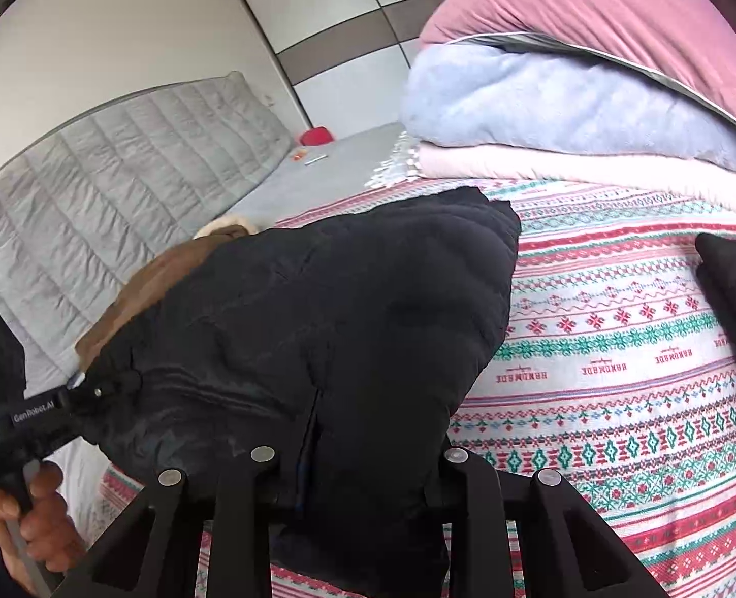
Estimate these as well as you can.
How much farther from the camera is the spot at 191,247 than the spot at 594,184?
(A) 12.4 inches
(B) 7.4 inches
(B)
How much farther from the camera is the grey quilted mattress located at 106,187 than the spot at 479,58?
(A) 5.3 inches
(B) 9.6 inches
(B)
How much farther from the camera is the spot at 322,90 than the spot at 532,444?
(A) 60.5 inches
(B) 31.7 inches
(A)
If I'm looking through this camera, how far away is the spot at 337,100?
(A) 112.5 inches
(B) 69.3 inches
(B)
